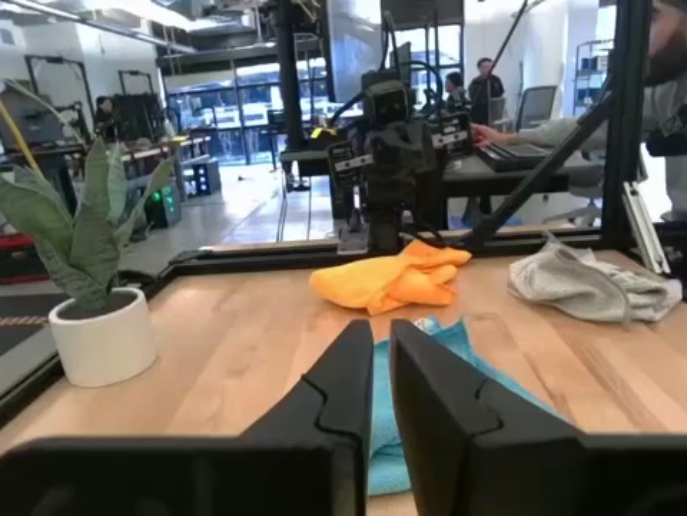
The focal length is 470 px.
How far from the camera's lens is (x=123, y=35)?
5.068m

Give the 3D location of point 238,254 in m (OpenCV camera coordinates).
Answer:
(-0.195, -0.006, 0.858)

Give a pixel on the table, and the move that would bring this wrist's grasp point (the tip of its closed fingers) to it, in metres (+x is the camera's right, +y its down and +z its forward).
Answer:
(621, 370), offset (0.247, 0.083, 0.316)

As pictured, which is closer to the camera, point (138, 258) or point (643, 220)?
point (643, 220)

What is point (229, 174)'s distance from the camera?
5.540 metres

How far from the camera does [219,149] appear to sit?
206.78 inches

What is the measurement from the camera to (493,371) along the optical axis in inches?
17.05

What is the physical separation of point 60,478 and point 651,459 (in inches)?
1.79

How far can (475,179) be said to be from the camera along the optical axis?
116.4 cm

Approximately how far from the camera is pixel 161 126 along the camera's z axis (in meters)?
5.031

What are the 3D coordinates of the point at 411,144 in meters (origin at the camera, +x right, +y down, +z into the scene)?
(0.082, -0.137, 0.560)

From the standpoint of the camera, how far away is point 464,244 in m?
0.775

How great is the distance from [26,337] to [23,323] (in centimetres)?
30.5

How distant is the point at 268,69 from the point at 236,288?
476.9 centimetres

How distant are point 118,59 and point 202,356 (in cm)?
567.6

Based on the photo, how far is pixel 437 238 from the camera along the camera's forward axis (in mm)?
791

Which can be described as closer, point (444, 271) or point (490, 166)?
point (444, 271)
